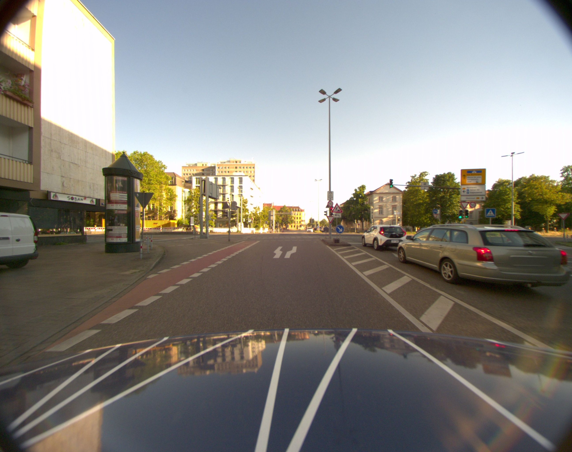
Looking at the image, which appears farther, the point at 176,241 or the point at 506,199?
the point at 506,199

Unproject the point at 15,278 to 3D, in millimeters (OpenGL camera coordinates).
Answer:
(-8036, -1490, -5949)

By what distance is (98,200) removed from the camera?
16.2m

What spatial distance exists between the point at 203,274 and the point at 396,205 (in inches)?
2714

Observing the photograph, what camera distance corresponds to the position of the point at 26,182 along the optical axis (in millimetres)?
9631

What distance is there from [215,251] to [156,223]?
35.0 metres

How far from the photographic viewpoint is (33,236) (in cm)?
652

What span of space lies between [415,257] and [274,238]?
17953mm

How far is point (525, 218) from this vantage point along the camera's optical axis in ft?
196

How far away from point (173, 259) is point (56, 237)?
1049 cm

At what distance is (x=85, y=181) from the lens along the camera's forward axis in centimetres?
1536

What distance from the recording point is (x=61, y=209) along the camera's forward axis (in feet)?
45.4

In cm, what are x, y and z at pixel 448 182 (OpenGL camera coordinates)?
(4184, 1182, -5220)

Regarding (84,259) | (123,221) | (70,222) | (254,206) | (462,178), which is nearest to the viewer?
(84,259)

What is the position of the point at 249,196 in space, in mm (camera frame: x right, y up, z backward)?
(-12814, 10696, -68412)

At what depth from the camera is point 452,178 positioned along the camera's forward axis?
5286cm

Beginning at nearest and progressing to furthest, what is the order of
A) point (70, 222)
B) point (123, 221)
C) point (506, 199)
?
point (123, 221), point (70, 222), point (506, 199)

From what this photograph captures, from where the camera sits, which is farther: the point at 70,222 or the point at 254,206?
the point at 254,206

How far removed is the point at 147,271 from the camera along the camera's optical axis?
7497mm

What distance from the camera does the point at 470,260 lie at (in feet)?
14.5

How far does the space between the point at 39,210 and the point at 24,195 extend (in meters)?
3.77

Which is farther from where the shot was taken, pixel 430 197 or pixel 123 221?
pixel 430 197

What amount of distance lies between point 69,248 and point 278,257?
550 inches
